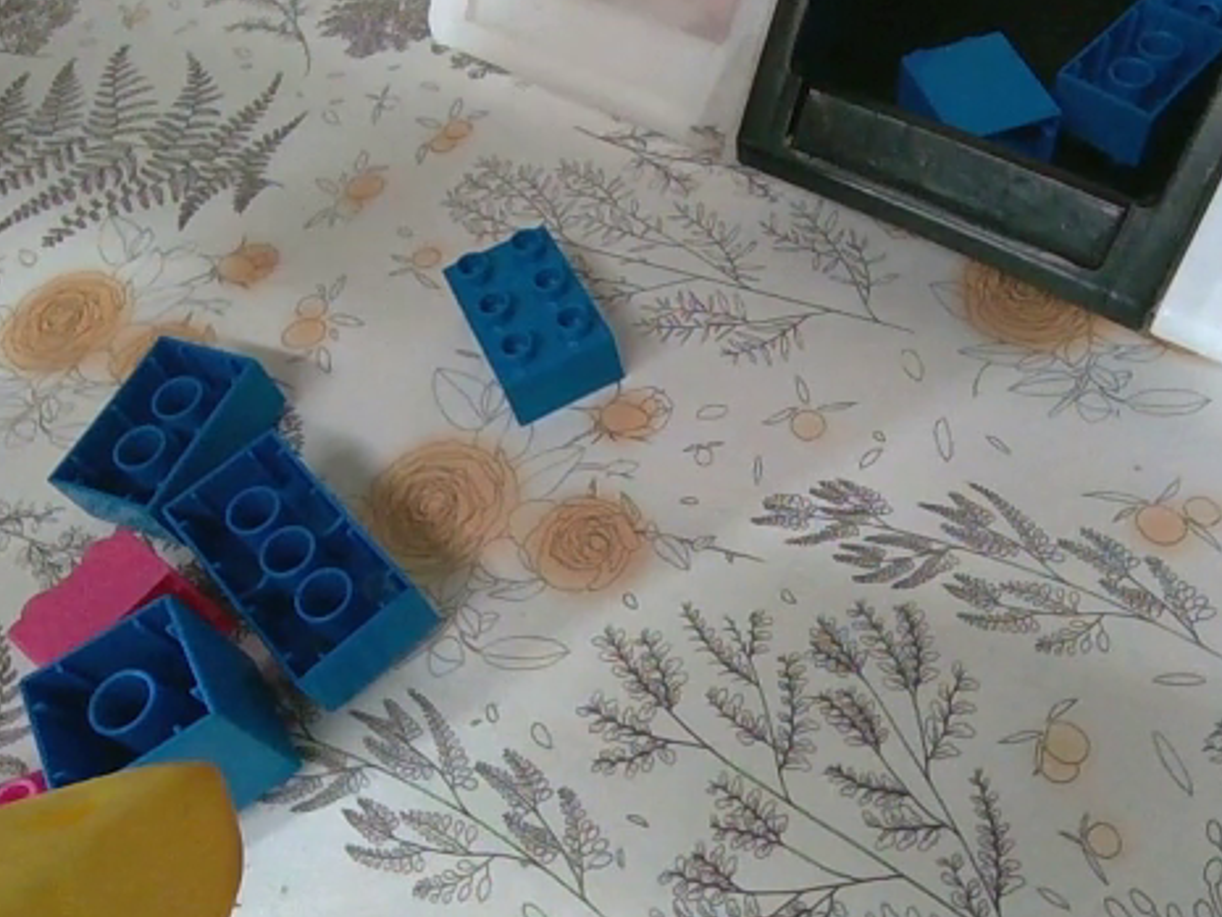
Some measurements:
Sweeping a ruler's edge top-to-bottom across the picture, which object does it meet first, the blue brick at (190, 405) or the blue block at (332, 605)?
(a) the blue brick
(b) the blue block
a
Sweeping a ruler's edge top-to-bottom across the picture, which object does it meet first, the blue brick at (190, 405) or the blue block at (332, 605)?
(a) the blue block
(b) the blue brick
b
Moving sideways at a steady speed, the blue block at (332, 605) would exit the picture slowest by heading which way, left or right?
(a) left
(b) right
b
